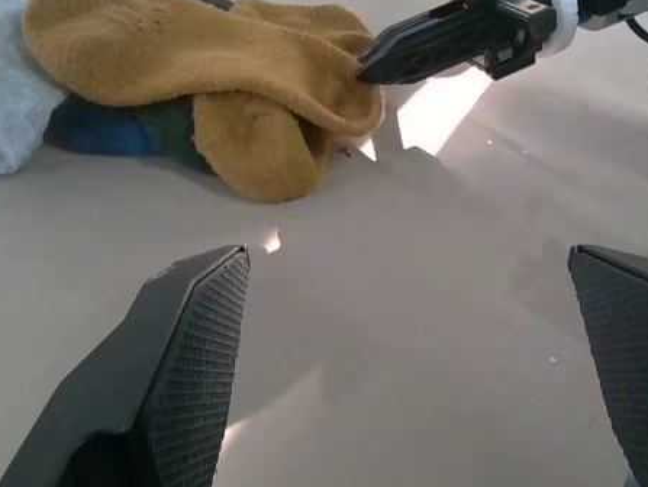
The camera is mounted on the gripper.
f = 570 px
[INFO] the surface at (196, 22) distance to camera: 0.288 metres.
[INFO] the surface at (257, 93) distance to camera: 0.269 metres.
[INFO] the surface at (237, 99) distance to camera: 0.266 metres.
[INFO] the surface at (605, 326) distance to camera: 0.090 metres.
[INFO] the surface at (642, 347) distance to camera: 0.078 metres.
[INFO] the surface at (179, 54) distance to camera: 0.271 metres.
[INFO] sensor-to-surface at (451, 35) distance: 0.292 metres.
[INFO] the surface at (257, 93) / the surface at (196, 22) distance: 0.056 metres.
